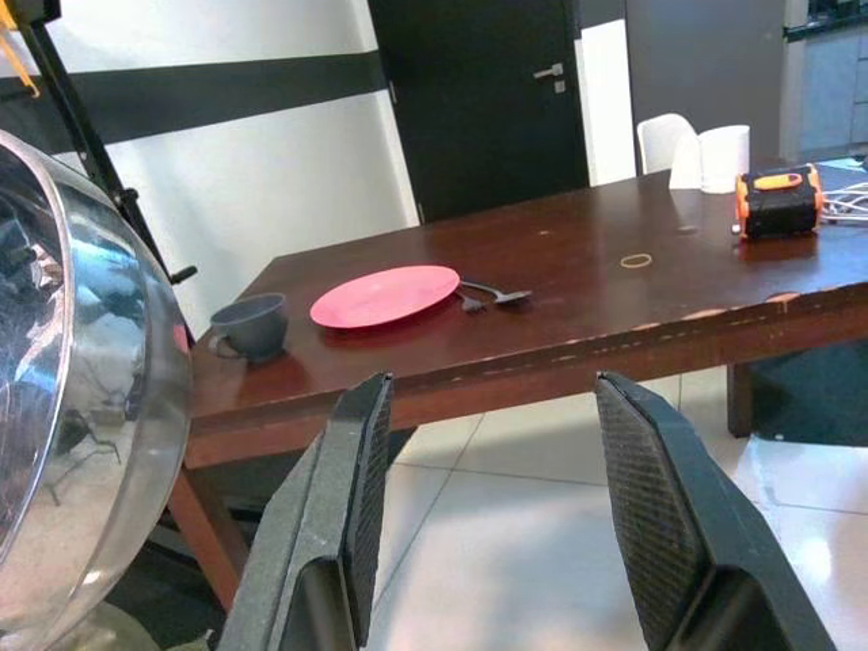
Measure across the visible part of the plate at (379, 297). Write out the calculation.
Physical size: about 20.8 cm
Edges: (310, 315), (459, 278)
Size in the image = sqrt((459 - 310)^2 + (315 - 278)^2) = 154 px
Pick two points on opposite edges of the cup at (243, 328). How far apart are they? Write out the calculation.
Physical size: about 8.2 cm
Edges: (213, 328), (285, 328)
Size in the image = 285 - 213 = 72 px
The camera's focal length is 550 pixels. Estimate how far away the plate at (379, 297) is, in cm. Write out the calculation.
Depth = focal length * physical size / size in the image = 550 * 20.8 / 154 = 74.3 cm
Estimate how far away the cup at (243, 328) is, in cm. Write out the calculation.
Depth = focal length * physical size / size in the image = 550 * 8.2 / 72 = 62.6 cm
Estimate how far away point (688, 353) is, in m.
0.536
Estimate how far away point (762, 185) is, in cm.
64.8
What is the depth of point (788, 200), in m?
0.631
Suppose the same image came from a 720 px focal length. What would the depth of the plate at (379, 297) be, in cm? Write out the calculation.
Depth = focal length * physical size / size in the image = 720 * 20.8 / 154 = 97.2 cm
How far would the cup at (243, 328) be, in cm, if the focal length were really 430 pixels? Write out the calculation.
Depth = focal length * physical size / size in the image = 430 * 8.2 / 72 = 49.0 cm
